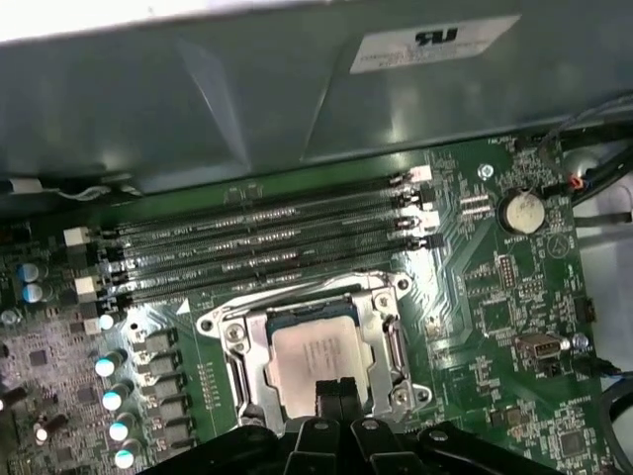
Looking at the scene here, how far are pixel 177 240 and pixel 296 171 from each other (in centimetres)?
6.2

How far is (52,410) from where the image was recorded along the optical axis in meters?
0.173

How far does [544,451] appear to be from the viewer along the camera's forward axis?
200mm

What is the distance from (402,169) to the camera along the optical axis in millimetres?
187

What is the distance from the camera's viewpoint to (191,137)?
10.9 cm

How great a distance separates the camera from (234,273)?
18.0cm

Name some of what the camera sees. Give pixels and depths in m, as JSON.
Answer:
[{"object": "cpu cover", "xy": [388, 346], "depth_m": 0.184}, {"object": "coin battery", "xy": [520, 209], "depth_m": 0.190}, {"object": "white sticker", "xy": [435, 43], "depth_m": 0.074}]

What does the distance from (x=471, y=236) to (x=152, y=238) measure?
151 mm

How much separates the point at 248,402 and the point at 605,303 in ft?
0.661

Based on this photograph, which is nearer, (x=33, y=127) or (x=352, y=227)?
(x=33, y=127)

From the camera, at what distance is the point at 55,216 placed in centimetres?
17.3

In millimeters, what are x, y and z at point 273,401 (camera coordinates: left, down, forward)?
(19, 72, 177)

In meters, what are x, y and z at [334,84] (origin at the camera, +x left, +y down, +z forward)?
(-0.004, -0.035, 0.086)

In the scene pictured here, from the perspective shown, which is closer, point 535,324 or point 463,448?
point 463,448

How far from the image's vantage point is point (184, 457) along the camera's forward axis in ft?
0.301

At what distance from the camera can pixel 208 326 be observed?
7.06 inches

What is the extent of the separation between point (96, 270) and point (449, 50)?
0.152m

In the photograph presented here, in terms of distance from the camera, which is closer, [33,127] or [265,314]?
[33,127]
